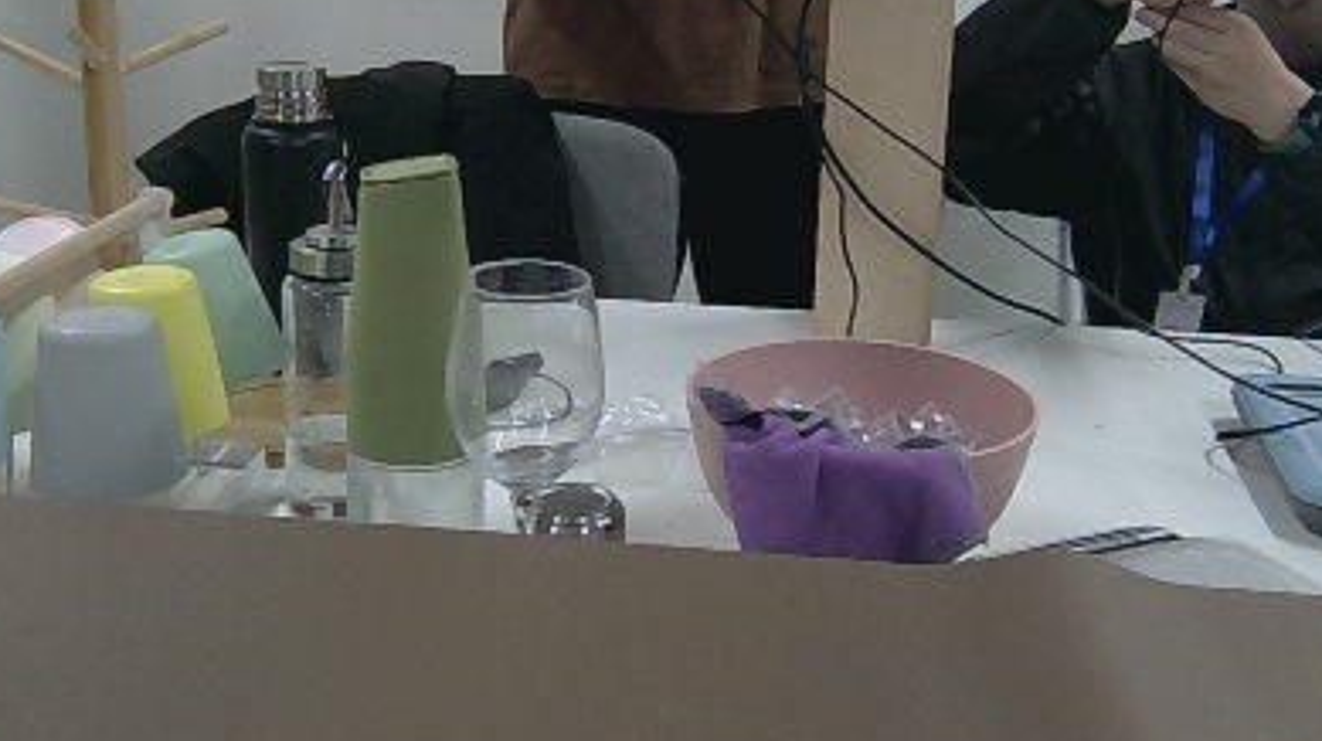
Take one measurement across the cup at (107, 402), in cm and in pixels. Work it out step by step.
Real span ≈ 6.4 cm
Opposite edges: (35, 402), (175, 402)
Span in the image = 175 - 35 = 140 px
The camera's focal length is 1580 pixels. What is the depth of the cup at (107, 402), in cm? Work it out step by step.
Distance from the camera = focal length · real span / span in the image = 1580 · 6.4 / 140 = 72.2 cm
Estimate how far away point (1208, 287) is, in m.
1.476
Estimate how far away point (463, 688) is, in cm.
56.5
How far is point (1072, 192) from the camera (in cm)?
151.9
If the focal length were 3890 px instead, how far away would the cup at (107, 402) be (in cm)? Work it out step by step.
Distance from the camera = focal length · real span / span in the image = 3890 · 6.4 / 140 = 177.8 cm
